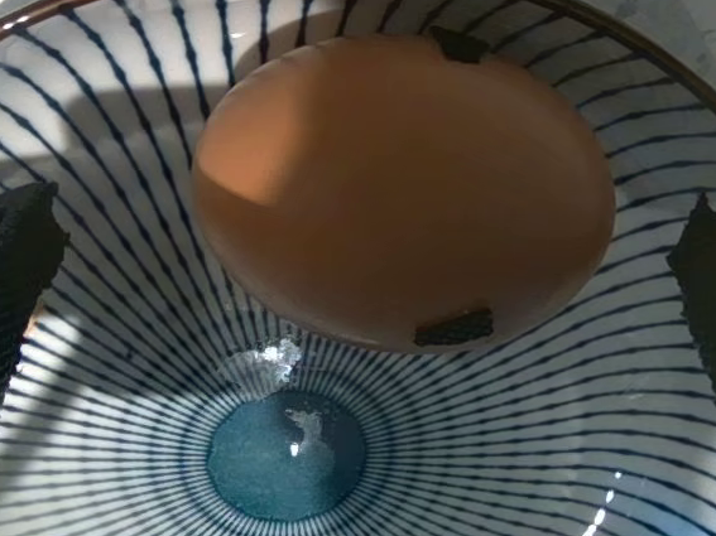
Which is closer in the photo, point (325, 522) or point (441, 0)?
point (441, 0)

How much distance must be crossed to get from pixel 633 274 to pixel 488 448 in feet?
0.147

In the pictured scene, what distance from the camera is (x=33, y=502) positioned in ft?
0.496

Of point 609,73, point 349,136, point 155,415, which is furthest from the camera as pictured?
point 155,415

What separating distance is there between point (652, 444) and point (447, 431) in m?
0.039

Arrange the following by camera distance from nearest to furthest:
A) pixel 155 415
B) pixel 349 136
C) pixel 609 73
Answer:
pixel 349 136, pixel 609 73, pixel 155 415

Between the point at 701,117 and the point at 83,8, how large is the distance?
0.096m

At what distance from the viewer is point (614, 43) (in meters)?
0.124

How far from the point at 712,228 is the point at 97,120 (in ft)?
0.304

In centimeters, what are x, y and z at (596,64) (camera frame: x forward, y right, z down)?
(12.8, 3.6, -3.1)

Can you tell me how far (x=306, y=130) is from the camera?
0.354 ft

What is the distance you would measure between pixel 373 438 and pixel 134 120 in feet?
0.253

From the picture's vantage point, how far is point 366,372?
0.511ft

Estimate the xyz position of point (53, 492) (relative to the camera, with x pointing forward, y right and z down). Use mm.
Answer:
(152, -58, 43)

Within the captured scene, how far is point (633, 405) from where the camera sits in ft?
0.530

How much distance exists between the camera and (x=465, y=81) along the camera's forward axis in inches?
4.37

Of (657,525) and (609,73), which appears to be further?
(657,525)

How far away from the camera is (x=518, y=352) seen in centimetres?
15.8

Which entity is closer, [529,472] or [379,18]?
[379,18]

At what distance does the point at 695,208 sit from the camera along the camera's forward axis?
131mm

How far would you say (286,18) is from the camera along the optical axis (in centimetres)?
12.1

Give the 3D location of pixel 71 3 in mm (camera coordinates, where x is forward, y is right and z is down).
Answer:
(110, -40, -37)
